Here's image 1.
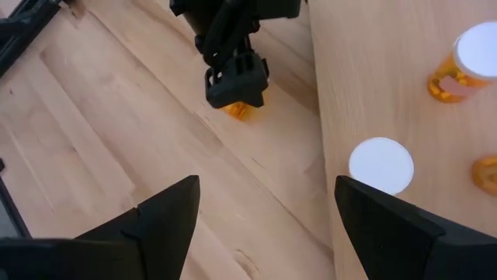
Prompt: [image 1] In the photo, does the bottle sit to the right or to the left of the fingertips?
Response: Right

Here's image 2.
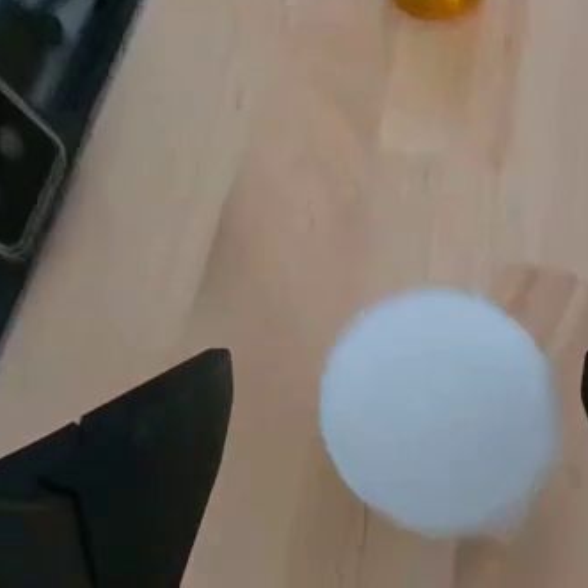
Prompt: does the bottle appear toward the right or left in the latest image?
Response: Right

